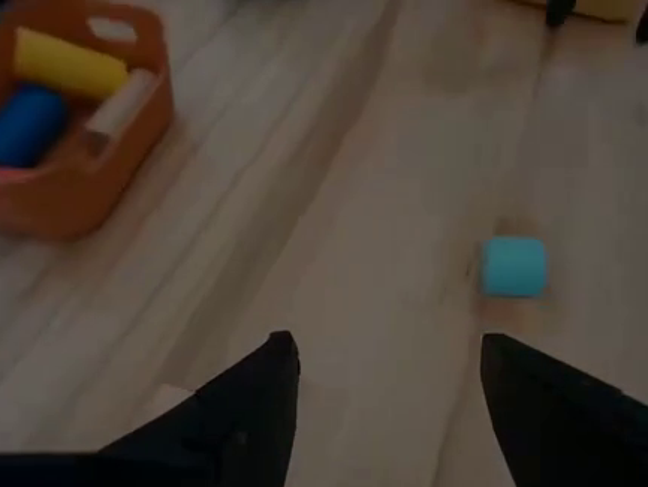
In image pixels, stepping by dx = x of the yellow cylinder located at [57, 65] minus x of the light blue block located at [514, 255] moves you which way, right or left? Return JSON.
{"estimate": "left"}
To grab the yellow cylinder located at [57, 65] from the side while staying clear of the light blue block located at [514, 255], approach from its right or left side, camera's view? Return JSON.
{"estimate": "left"}
If this picture were rotated 90 degrees counterclockwise, which of the yellow cylinder located at [57, 65] or the light blue block located at [514, 255] would be further left? Return JSON.
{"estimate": "the yellow cylinder"}
